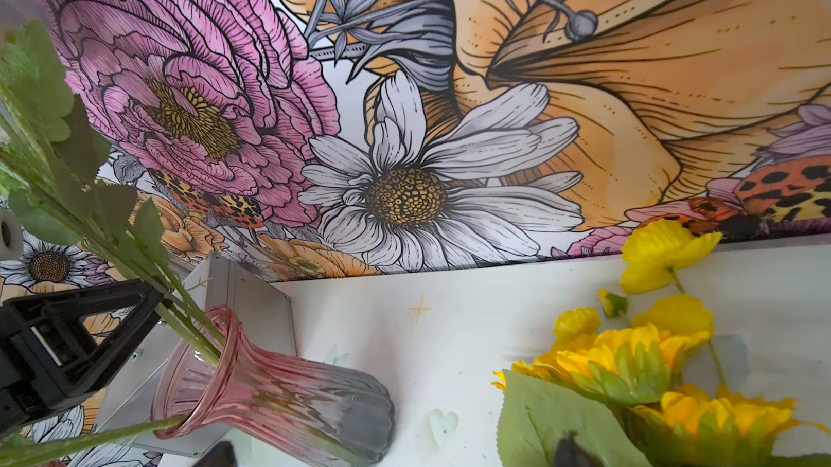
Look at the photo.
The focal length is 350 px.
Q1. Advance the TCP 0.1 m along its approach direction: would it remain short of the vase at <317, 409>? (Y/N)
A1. Y

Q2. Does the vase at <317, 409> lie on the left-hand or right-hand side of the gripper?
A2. Pretty sure it's left.

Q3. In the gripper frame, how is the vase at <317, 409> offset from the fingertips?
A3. Move the gripper 0.071 m to the left, 0.173 m down and 0.165 m forward.

